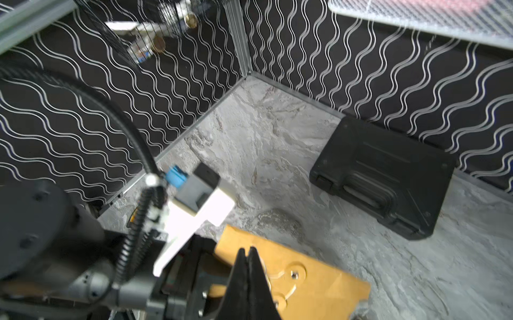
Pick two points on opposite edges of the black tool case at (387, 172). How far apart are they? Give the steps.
Real span ≈ 18.8 cm
Edges: (366, 211), (408, 137)
Apparent span = √((408 - 366)² + (211 - 137)²) = 85 px
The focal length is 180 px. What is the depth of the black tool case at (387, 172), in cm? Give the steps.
Depth = focal length × real span / apparent span = 180 × 18.8 / 85 = 39.8 cm
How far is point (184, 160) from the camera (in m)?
0.582
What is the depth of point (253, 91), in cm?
67.2
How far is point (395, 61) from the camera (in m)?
0.394
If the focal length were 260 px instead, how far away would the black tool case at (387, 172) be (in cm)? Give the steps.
Depth = focal length × real span / apparent span = 260 × 18.8 / 85 = 57.5 cm
